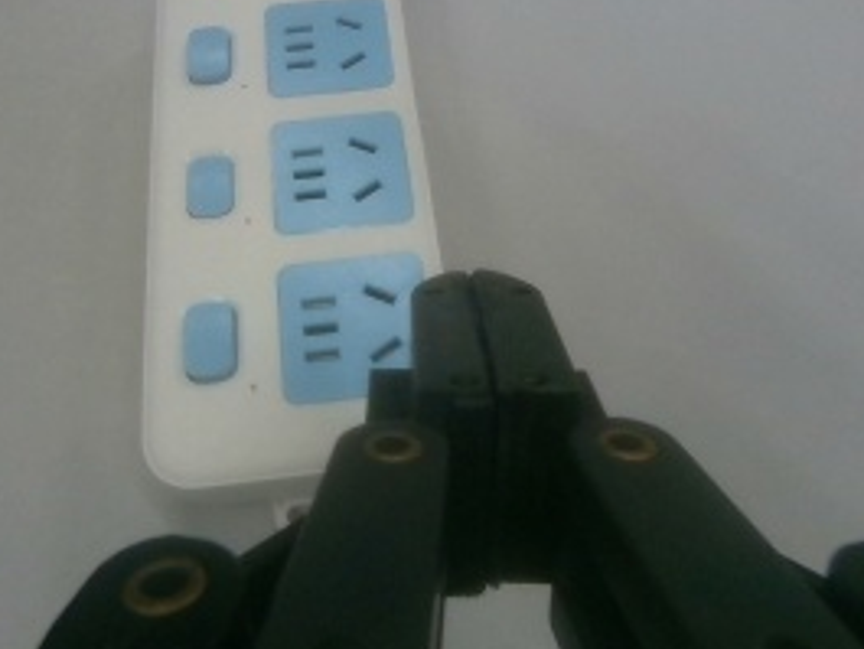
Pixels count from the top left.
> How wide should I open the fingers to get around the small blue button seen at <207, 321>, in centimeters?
approx. 1.2 cm
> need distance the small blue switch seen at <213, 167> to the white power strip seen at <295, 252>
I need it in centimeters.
approx. 3.3 cm
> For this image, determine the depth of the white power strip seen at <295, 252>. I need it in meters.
approx. 0.170 m
